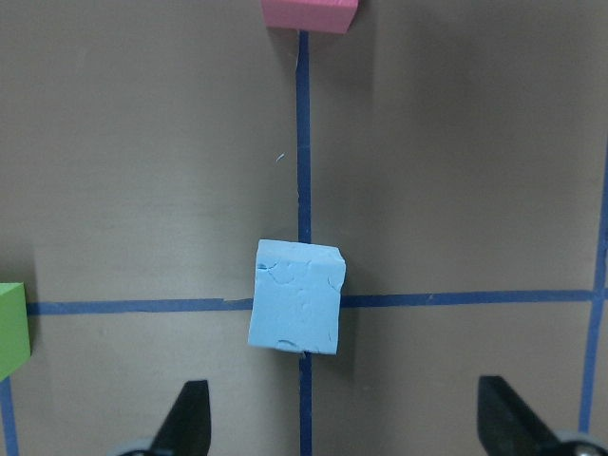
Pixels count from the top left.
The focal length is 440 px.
**what depth is point (x=92, y=302) at**
About 342 mm.

**Depth reading at point (x=390, y=288)?**
The depth is 352 mm.

**From the camera, how far is point (x=592, y=53)?**
It's about 330 mm away.

**depth of point (x=335, y=288)**
It's about 286 mm away.

**How far is point (x=300, y=74) from where the picture was taken?**
Roughly 323 mm.

**Need depth of point (x=155, y=26) from the camera.**
Point (x=155, y=26) sits about 313 mm away.

